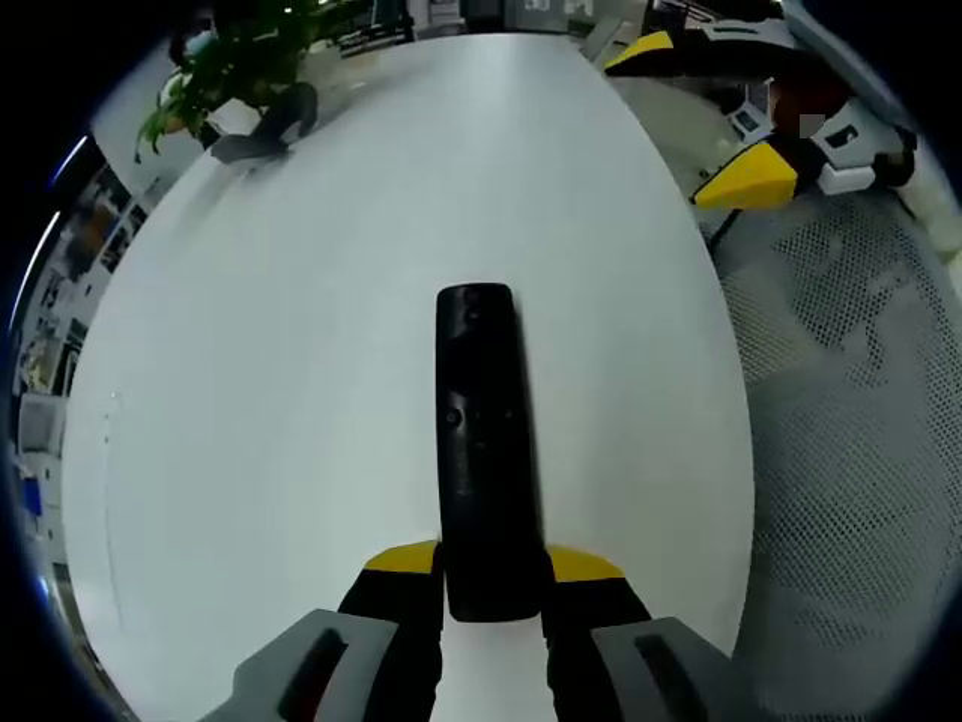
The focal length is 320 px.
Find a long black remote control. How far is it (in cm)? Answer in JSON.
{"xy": [492, 545], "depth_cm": 10.6}
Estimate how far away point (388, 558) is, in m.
0.084
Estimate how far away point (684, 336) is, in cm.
15.2
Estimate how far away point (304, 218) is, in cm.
20.0
